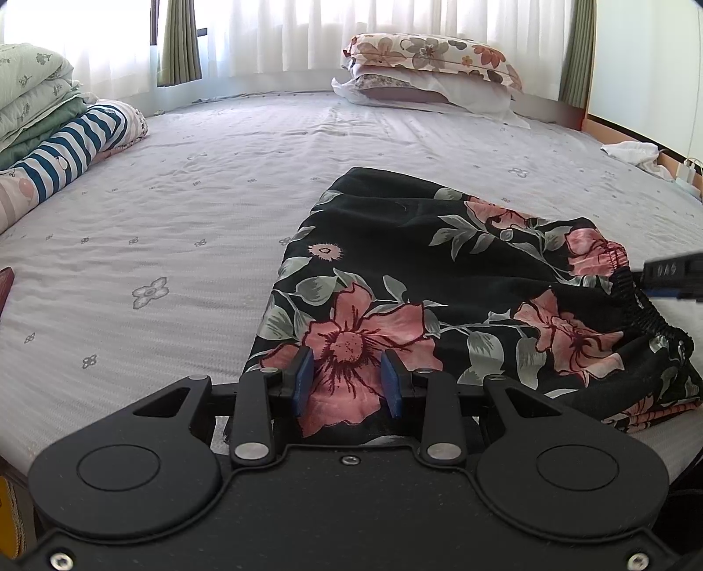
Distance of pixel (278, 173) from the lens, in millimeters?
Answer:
About 425 millimeters
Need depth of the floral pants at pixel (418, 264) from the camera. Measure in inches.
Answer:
About 9.2 inches
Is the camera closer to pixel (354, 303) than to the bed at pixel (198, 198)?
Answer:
Yes
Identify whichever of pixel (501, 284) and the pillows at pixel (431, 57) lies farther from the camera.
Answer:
The pillows at pixel (431, 57)
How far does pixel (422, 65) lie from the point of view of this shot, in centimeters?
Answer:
About 103.0 centimeters
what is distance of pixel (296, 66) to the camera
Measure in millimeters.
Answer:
About 1402 millimeters
